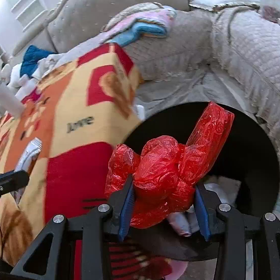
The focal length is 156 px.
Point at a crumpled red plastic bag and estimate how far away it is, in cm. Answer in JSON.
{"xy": [167, 169], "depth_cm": 9.7}
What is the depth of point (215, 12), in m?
0.80
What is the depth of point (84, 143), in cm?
20.6
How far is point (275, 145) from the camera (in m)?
0.54
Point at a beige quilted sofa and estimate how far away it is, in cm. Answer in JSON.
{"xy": [260, 60], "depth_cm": 49.8}
